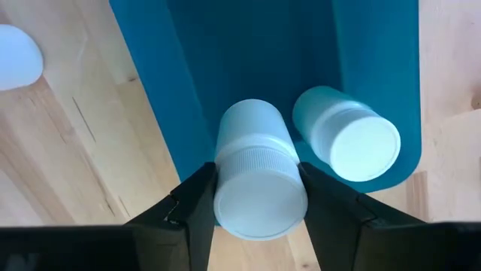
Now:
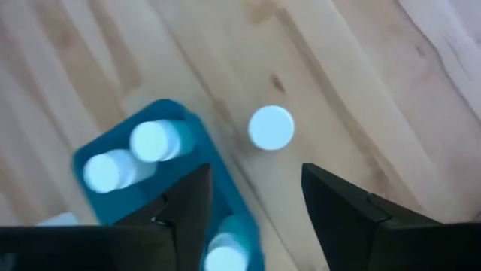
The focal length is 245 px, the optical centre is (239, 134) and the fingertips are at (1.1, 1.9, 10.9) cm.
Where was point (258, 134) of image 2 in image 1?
out of view
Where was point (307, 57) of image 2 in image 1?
out of view
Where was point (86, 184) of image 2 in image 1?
out of view
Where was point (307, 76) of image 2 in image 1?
out of view
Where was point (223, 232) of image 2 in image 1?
[344, 102]
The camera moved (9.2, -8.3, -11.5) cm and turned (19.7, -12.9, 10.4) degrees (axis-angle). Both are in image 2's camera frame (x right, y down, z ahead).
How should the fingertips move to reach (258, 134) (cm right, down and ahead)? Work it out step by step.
In image 1: out of view, so can't triangulate
Depth by eye ≈ 20.2 cm
Right of the camera = (x − centre x) × depth ÷ focal length = (258 − 239) × 20.2 ÷ 245 = 1.6 cm
Down from the camera = (y − centre y) × depth ÷ focal length = (134 − 134) × 20.2 ÷ 245 = 0.0 cm
Offset = (right, down, depth) − fingertips = (1.6, 0.0, 20.2) − (1.1, 1.9, 10.9) = (0.5, -1.9, 9.3) cm
Between the fingers? no
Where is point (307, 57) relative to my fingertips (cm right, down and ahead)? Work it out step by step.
In image 1: out of view, so can't triangulate
Depth by eye ≈ 25.9 cm
Right of the camera = (x − centre x) × depth ÷ focal length = (307 − 239) × 25.9 ÷ 245 = 7.2 cm
Down from the camera = (y − centre y) × depth ÷ focal length = (57 − 134) × 25.9 ÷ 245 = -8.1 cm
Offset = (right, down, depth) − fingertips = (7.2, -8.1, 25.9) − (1.1, 1.9, 10.9) = (6.1, -10.0, 15.0) cm
Between the fingers? no
